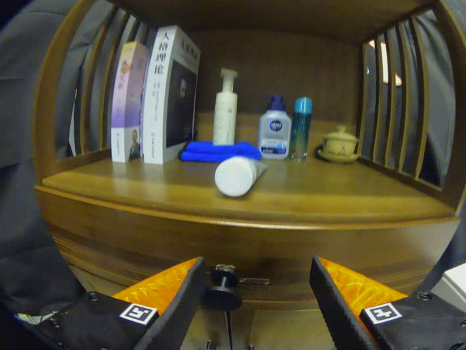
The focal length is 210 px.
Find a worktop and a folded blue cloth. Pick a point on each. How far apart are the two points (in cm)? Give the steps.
Worktop: at (309, 194), depth ~ 21.6 cm
Folded blue cloth: at (218, 151), depth ~ 33.2 cm
Difference across the image ~ 13.7 cm
Depth difference = 33.2 - 21.6 = 11.6 cm
Total distance = sqrt(difference across the image**2 + depth difference**2) = sqrt(13.7**2 + 11.6**2) = 18.0 cm
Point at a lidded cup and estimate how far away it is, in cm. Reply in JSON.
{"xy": [340, 144], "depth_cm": 38.6}
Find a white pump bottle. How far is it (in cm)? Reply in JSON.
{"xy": [225, 109], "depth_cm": 36.5}
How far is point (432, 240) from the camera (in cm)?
16.9
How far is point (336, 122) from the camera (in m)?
0.47
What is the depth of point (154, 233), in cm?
16.1
